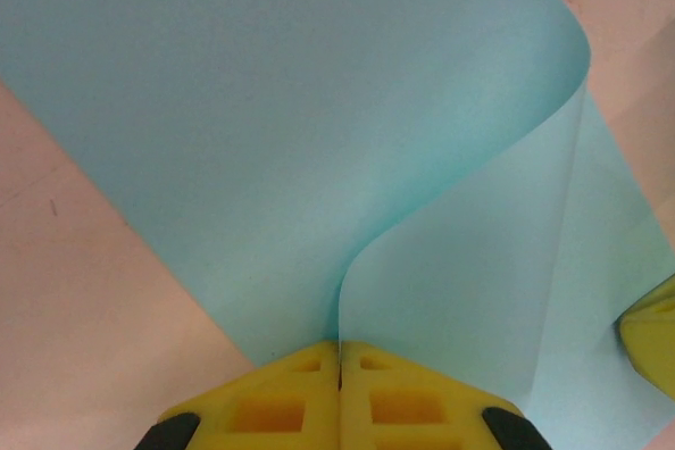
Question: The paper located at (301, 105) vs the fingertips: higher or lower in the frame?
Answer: Higher.

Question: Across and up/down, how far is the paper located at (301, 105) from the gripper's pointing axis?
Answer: 0.3 inches left and 2.0 inches up.

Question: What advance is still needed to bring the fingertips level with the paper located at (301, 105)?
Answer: 0.8 inches forward.

